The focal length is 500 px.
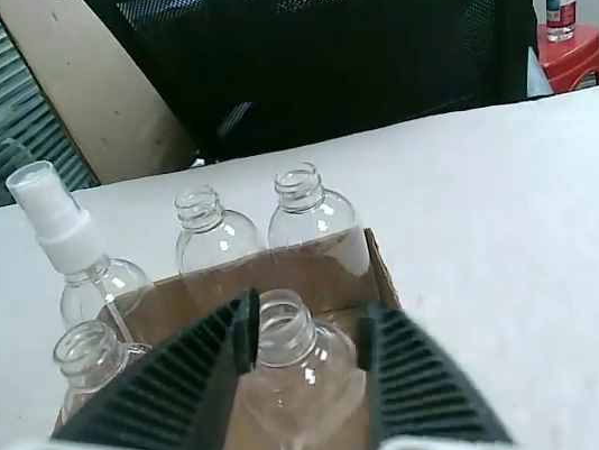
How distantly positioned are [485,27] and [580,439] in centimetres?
50.7

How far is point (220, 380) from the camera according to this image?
0.11m

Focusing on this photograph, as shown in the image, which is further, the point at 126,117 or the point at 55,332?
the point at 126,117

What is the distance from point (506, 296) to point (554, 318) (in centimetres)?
2.8

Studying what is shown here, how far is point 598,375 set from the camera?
24.3cm

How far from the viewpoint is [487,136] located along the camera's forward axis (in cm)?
43.5

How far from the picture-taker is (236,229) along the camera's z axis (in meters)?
0.23

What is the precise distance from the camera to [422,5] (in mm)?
573

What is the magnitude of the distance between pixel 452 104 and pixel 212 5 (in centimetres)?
33.9

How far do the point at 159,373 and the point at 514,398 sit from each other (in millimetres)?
203

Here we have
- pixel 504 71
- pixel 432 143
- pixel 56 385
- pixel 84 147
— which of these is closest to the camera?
pixel 56 385

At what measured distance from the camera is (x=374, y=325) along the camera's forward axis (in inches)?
4.59

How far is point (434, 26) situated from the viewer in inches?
23.49

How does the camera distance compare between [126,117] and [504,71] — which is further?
[126,117]

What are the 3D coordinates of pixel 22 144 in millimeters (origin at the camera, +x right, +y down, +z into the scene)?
(-689, -201, 1253)

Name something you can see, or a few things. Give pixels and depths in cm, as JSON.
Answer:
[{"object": "dark chair", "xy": [347, 60], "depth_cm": 62.7}]

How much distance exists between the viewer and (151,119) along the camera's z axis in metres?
1.82

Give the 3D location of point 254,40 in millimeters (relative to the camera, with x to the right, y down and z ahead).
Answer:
(-54, -220, 606)
